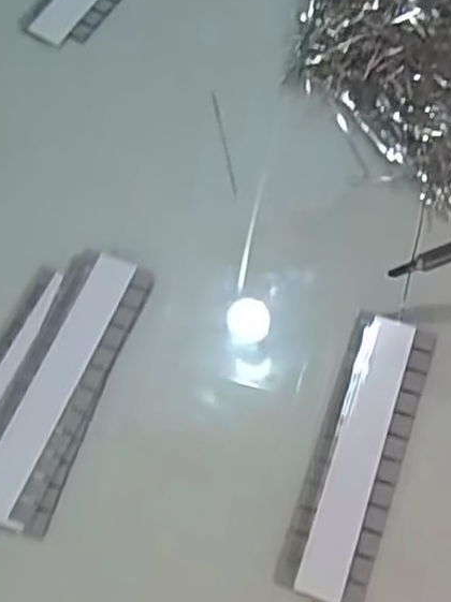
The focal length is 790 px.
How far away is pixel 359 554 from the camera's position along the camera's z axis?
13.93 inches

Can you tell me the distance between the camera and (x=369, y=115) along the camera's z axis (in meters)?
0.419

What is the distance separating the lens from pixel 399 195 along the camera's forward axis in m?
0.409

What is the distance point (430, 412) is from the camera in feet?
1.216

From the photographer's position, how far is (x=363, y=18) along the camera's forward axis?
438 mm

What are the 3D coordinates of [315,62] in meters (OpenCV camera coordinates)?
(0.050, -0.134, 0.431)

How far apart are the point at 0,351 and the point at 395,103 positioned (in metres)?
0.240

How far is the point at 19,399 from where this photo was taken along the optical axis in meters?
0.381

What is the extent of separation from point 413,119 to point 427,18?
68mm

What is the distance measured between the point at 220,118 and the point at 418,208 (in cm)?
11.7

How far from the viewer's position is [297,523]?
1.179 feet

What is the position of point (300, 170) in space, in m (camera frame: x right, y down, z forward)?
(0.040, -0.070, 0.419)

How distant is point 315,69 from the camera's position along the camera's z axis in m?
0.430

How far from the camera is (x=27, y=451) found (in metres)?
0.374

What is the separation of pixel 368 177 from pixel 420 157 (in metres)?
0.030

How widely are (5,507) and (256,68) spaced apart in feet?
0.848

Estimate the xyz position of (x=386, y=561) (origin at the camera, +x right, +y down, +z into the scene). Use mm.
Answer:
(70, 111, 354)

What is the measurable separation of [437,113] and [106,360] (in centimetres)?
21.6
